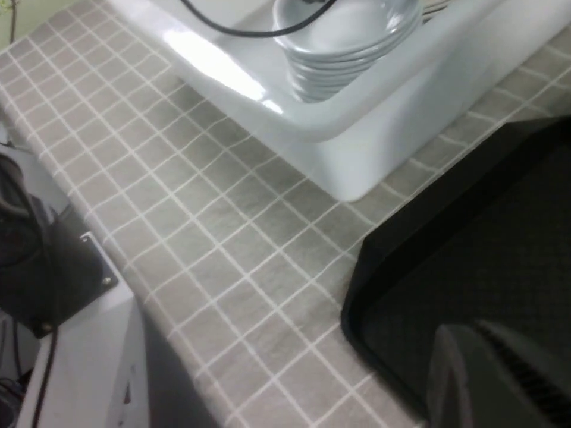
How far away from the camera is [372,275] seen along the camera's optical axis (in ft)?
1.417

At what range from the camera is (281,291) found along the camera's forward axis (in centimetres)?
47.0

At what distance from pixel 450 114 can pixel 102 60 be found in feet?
1.623

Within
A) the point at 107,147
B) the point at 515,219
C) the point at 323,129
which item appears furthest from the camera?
the point at 107,147

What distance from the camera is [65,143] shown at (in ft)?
2.193

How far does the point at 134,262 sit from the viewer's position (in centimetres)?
53.0

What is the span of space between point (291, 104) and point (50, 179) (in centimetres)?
38.5

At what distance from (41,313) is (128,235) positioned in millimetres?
110

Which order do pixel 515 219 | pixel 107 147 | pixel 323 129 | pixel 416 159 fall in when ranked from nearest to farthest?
pixel 323 129
pixel 515 219
pixel 416 159
pixel 107 147

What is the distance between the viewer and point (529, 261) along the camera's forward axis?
1.404 feet

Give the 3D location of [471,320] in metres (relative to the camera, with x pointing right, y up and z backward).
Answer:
(0.141, -0.081, -0.412)

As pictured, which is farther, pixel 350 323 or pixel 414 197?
pixel 414 197

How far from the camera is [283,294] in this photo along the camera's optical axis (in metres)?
0.468

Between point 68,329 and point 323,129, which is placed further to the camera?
point 68,329

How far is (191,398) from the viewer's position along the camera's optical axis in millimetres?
448

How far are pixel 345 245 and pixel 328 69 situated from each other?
15.6cm

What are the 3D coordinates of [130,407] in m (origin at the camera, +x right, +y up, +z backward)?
(-0.135, -0.169, -0.466)

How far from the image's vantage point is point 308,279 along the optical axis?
1.543ft

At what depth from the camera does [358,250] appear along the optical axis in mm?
475

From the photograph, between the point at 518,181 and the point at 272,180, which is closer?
the point at 518,181

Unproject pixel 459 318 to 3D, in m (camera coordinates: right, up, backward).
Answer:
(0.133, -0.080, -0.415)

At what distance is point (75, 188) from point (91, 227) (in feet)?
0.226

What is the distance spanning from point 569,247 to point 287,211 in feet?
0.787
